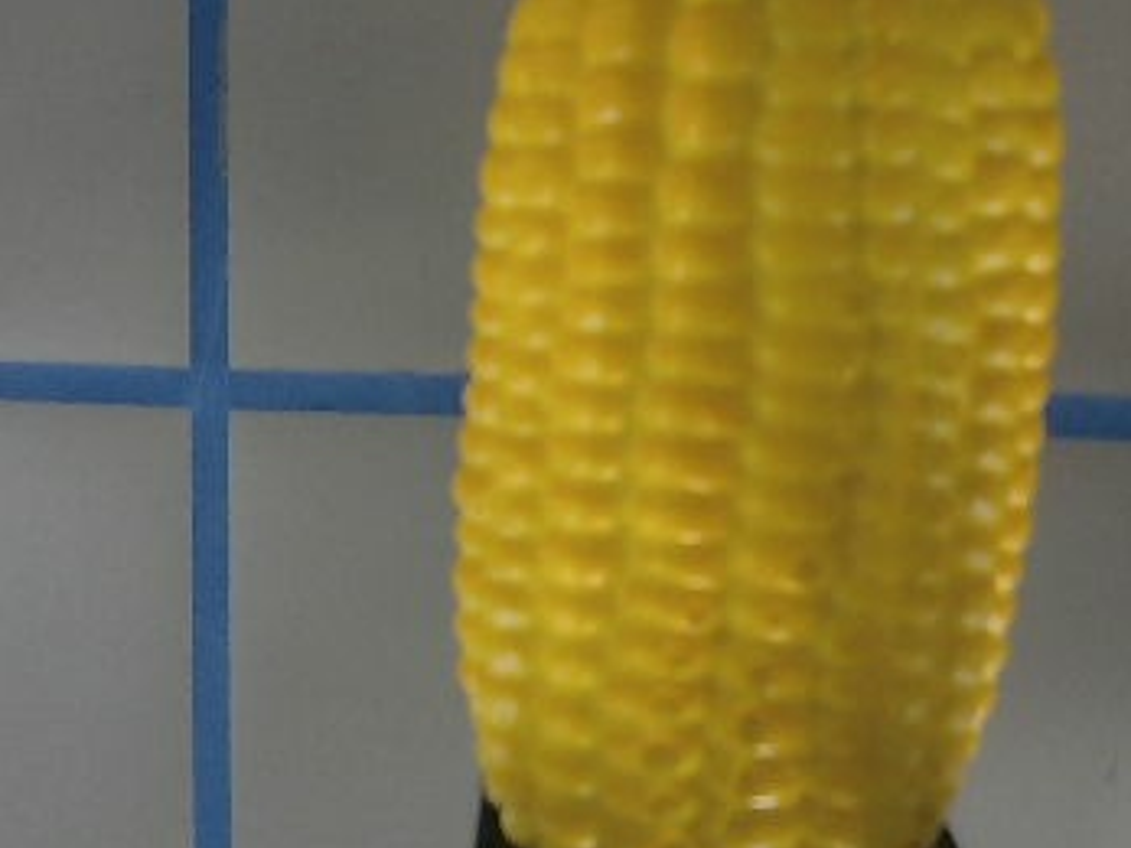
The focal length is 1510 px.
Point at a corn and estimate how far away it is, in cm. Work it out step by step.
Position in the image: (761, 324)
Opposite edges: (461, 465), (1030, 510)
Span in the image = sqrt((1030 - 461)^2 + (510 - 465)^2) = 571 px
Actual span: about 4.8 cm
Depth = focal length * actual span / span in the image = 1510 * 4.8 / 571 = 12.7 cm
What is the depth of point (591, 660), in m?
0.121
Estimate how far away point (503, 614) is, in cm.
12.6
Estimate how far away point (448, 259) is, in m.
0.352
